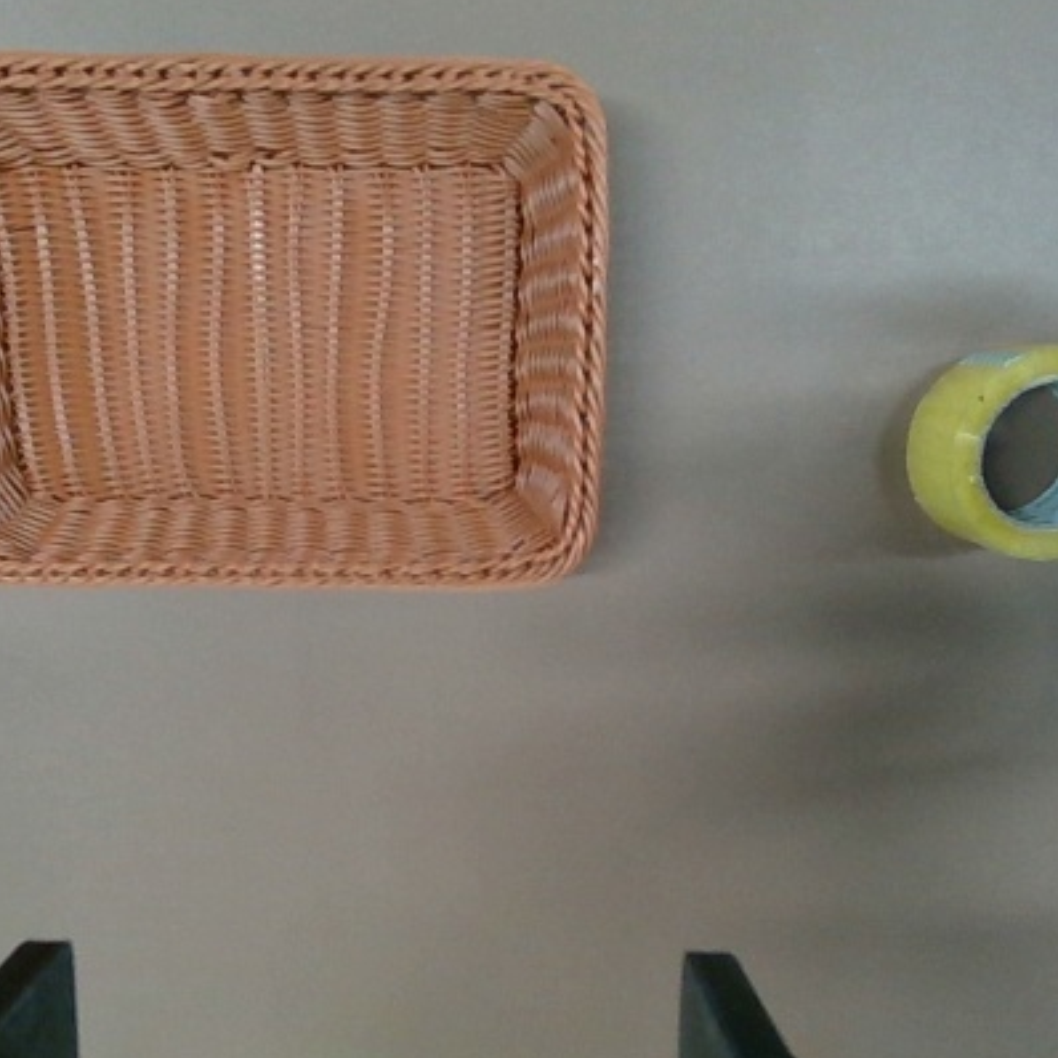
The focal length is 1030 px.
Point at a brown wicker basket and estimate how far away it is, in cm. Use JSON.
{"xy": [237, 320], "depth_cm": 54.7}
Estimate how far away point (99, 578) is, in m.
0.531
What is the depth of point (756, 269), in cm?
54.7
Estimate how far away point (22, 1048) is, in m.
0.132
